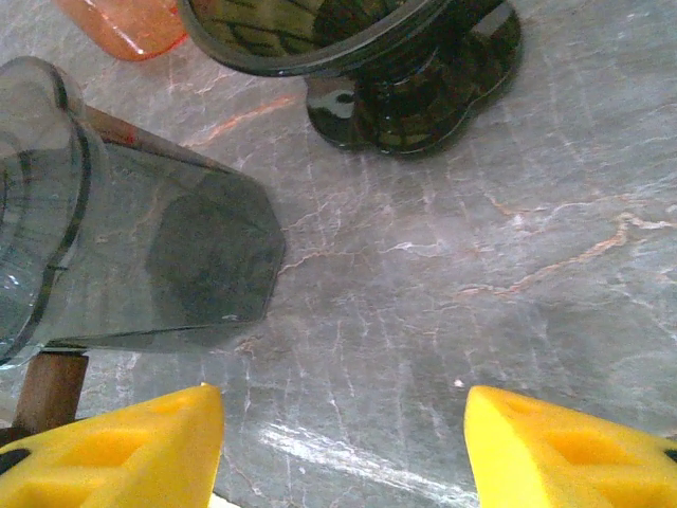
- For this image, is pixel x=438, y=397 less than 300 mm away from the camera? (Y/N)
- Y
- Depth comparison between pixel x=613, y=288 and pixel x=336, y=276: which is farther?
- pixel x=336, y=276
- which is deeper pixel x=412, y=392 or pixel x=20, y=289
- pixel x=412, y=392
- Is pixel x=40, y=70 less than 200 mm away from where the picture was taken? (Y/N)
- Y
